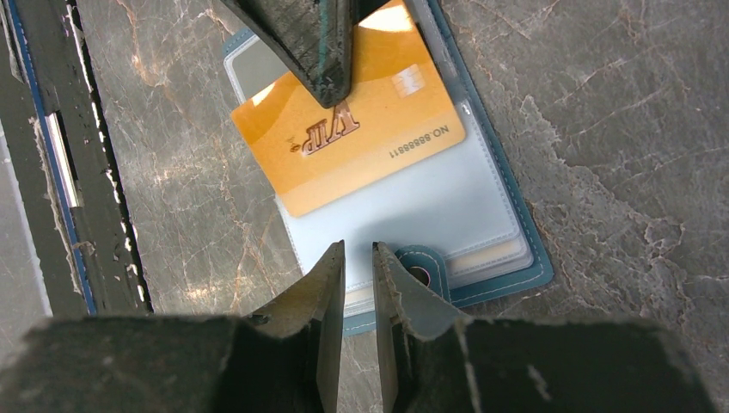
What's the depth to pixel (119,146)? About 0.241 m
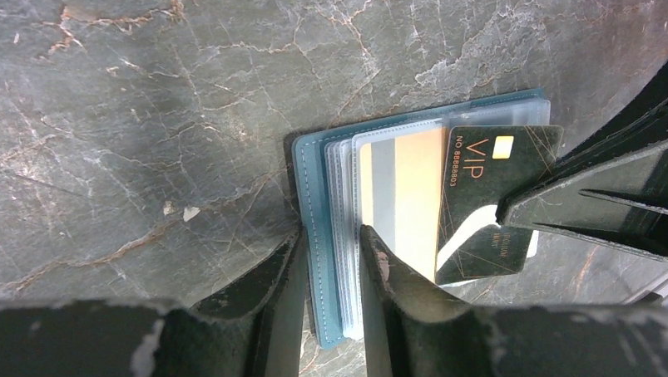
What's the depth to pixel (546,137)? About 0.167 m
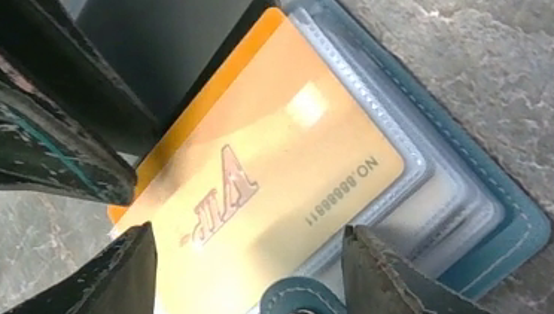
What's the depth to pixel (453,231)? About 0.146 m
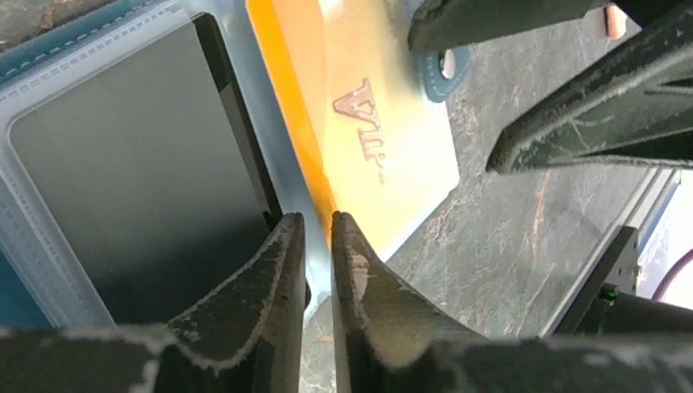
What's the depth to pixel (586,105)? About 0.124 m
